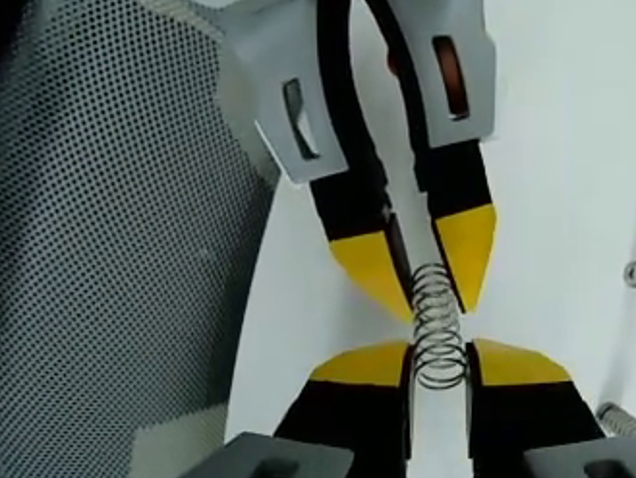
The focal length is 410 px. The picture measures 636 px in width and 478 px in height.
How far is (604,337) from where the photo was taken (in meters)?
0.19

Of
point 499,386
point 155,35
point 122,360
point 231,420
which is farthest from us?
point 231,420

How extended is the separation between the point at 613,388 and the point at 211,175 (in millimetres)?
278

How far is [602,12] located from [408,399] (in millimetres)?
292

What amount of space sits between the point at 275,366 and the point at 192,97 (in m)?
0.17

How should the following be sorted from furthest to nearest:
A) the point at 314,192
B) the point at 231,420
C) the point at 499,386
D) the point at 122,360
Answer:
the point at 231,420
the point at 122,360
the point at 314,192
the point at 499,386

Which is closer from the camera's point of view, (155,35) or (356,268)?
(356,268)

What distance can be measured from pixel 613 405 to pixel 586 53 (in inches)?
9.17

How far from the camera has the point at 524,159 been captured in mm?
216

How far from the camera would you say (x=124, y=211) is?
0.21 m

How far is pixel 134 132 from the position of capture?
7.92 inches

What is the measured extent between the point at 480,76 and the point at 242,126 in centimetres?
18.8

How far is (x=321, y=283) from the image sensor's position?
0.24 m

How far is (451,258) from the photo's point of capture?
0.14 m

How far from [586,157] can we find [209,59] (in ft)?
0.78

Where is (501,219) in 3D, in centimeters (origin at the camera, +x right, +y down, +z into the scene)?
(10.4, -0.9, 21.6)

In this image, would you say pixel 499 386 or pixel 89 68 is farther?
pixel 89 68

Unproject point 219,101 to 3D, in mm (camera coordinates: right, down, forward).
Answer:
(-65, -82, 243)

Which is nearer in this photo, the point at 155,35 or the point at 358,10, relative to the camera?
the point at 155,35

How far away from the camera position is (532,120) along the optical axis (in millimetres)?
217

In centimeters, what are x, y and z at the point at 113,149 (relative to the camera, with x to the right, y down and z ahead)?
(-11.1, -4.0, 19.4)

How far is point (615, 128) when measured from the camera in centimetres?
20.0

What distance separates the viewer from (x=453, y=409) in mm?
212
